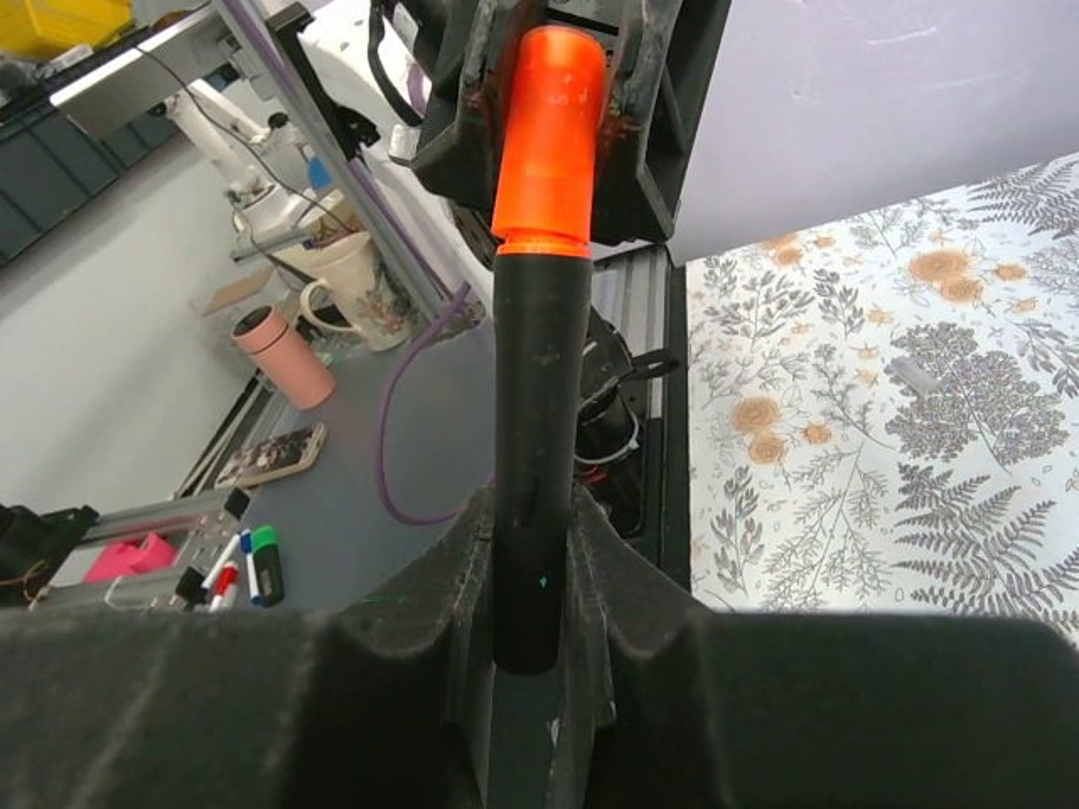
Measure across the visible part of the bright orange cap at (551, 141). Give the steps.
Real span ≈ 1.5 cm
Edges: (504, 137), (598, 146)
Span in pixels = sqrt((598 - 504)^2 + (146 - 137)^2) = 94 px
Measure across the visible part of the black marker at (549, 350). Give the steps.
Real span ≈ 1.4 cm
Edges: (496, 347), (582, 352)
Span in pixels = sqrt((582 - 496)^2 + (352 - 347)^2) = 86 px
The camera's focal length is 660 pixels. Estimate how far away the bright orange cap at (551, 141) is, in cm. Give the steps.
Distance = focal length * real span / span in pixels = 660 * 1.5 / 94 = 10.5 cm
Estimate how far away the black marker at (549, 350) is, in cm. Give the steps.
Distance = focal length * real span / span in pixels = 660 * 1.4 / 86 = 10.7 cm
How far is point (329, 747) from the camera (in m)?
0.039
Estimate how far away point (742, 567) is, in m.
0.456
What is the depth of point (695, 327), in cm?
66.1
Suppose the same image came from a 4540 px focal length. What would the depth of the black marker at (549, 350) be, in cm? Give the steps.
Distance = focal length * real span / span in pixels = 4540 * 1.4 / 86 = 73.9 cm
